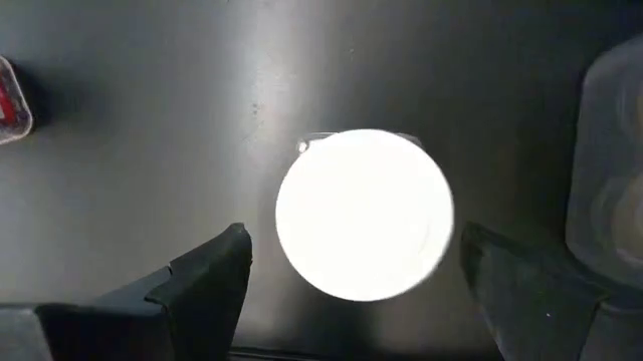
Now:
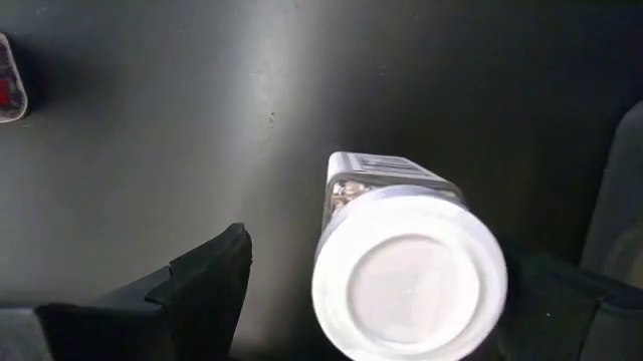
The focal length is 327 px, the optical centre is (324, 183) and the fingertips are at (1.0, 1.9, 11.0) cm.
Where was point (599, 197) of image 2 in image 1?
[575, 151]
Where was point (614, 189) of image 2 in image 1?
[587, 140]
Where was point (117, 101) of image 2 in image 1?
[114, 111]
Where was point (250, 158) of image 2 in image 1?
[242, 153]
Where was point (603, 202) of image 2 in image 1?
[579, 155]
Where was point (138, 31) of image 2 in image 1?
[128, 43]
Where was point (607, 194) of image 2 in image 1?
[582, 147]
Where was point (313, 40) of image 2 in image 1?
[290, 33]
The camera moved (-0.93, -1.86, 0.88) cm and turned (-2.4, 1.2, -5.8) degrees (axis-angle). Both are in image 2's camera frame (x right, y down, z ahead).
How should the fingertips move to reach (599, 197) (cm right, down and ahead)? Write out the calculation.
Match in image 1: (575, 151)
Lens distortion: small
Corrected for the turn = (575, 151) rotated by (2.4, -1.2, 5.8) degrees = (568, 163)
Shift in y = 163 − 197 = -34 px
Pixels from centre = 163 − 183 = -20 px
Depth = (focal length × move down − pixels from centre × move ahead) / shift = (327 × (-1.86) − (-20) × 0.88) / (-34) = (-608.22 − (-17.6)) / (-34) = -590.62 / (-34) = 17.4 cm
Right of the camera ≈ 14.9 cm
Down from the camera ≈ 0.7 cm
From the fingertips = (right, down, depth) − fingertips = (14.9, 0.7, 17.4) − (1.0, 1.9, 11.0) = (13.9, -1.2, 6.4) cm
Would the fingertips close on that exact spot? no
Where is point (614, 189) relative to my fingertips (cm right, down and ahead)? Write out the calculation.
Match in image 1: (587, 140)
Lens distortion: small
Corrected for the turn = (587, 140) rotated by (2.4, -1.2, 5.8) degrees = (581, 153)
Shift in y = 153 − 189 = -36 px
Pixels from centre = 153 − 183 = -30 px
Depth = (focal length × move down − pixels from centre × move ahead) / shift = (327 × (-1.86) − (-30) × 0.88) / (-36) = (-608.22 − (-26.4)) / (-36) = -581.82 / (-36) = 16.2 cm
Right of the camera ≈ 14.6 cm
Down from the camera ≈ 0.3 cm
From the fingertips = (right, down, depth) − fingertips = (14.6, 0.3, 16.2) − (1.0, 1.9, 11.0) = (13.6, -1.6, 5.2) cm
Would the fingertips close on that exact spot? no
